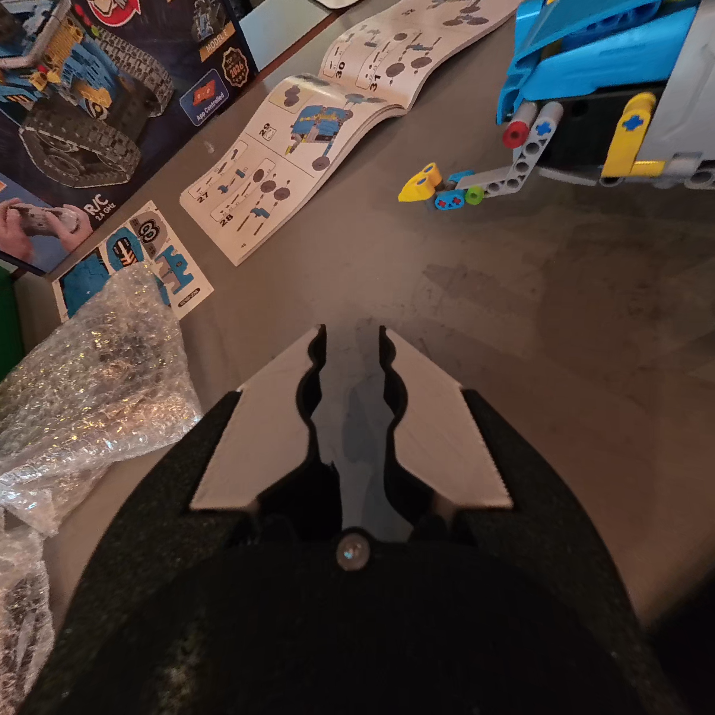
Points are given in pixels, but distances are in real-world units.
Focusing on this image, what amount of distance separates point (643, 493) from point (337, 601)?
0.447 ft

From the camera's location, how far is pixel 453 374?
0.510ft

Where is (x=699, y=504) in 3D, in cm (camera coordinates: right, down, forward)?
(12.7, 5.5, 11.1)

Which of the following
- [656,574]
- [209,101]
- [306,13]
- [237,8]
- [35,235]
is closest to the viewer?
[656,574]

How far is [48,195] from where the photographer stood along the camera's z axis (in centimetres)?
27.5

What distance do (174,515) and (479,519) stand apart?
0.06 metres

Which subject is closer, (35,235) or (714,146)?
(714,146)

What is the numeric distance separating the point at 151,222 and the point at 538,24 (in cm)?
32.4

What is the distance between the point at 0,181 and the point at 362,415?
0.36 m

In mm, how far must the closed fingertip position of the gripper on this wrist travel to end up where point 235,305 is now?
113

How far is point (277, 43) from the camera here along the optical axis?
0.36m

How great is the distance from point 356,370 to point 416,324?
44mm

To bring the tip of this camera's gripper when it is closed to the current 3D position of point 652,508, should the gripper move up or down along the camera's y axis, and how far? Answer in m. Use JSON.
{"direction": "down", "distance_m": 0.072}

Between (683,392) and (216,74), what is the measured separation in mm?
459

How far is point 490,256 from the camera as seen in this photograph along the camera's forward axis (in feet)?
0.57

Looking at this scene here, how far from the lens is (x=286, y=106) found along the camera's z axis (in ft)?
0.87

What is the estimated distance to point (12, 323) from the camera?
28.2 cm

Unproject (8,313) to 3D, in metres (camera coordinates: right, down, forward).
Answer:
(-0.333, -0.042, 0.287)

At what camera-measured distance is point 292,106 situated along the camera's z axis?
0.26m

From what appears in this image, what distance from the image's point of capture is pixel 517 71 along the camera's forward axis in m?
0.10

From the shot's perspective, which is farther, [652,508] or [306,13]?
[306,13]

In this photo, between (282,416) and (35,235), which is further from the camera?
(35,235)

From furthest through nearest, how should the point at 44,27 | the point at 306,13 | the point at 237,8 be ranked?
1. the point at 237,8
2. the point at 306,13
3. the point at 44,27

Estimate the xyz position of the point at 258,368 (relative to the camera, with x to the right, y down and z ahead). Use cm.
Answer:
(-6.4, 0.7, 19.3)

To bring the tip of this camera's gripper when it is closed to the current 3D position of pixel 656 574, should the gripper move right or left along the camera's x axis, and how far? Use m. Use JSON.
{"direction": "right", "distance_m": 0.108}

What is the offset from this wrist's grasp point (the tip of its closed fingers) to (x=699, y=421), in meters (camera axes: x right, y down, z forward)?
(0.137, 0.040, -0.033)

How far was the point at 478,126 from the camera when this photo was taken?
214 mm
